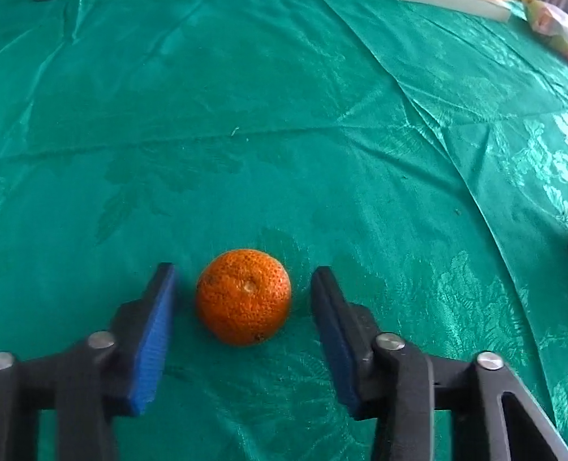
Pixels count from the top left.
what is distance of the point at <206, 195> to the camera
approx. 5.8 inches
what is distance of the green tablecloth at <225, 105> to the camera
approx. 6.9 inches
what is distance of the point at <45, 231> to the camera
approx. 4.9 inches
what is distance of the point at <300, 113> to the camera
approx. 7.1 inches
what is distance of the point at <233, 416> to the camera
approx. 4.1 inches
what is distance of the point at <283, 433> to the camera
approx. 4.1 inches
